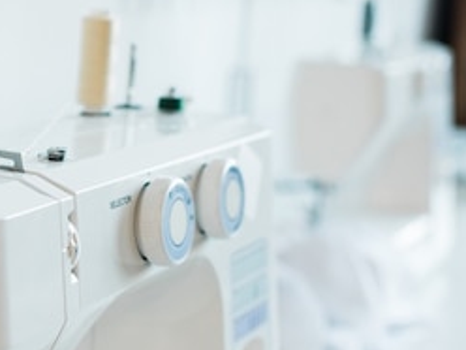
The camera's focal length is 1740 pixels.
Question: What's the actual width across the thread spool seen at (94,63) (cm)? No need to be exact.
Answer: 2 cm

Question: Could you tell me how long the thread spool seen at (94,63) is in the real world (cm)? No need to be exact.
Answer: 6 cm

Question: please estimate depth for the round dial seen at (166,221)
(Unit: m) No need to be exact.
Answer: 0.93 m

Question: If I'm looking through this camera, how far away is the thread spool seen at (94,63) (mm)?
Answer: 1047 mm

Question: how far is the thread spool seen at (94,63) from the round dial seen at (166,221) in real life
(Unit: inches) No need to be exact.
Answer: 6 in

